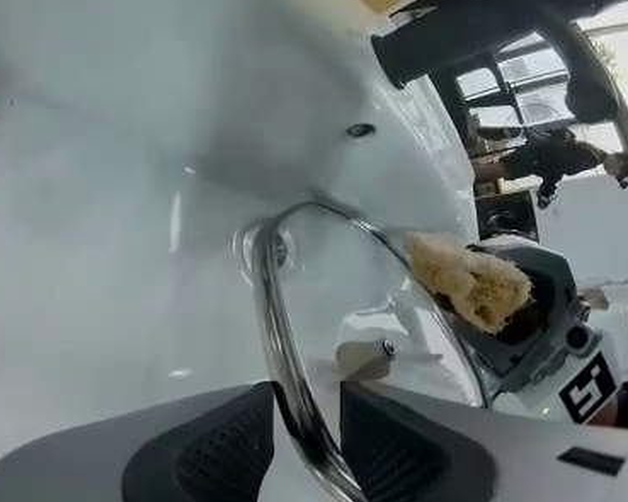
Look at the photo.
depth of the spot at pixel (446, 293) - 6 in
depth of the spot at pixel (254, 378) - 6 in
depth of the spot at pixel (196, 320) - 6 in
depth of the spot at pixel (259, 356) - 7 in
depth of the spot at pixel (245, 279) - 7 in
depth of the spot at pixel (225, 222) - 7 in
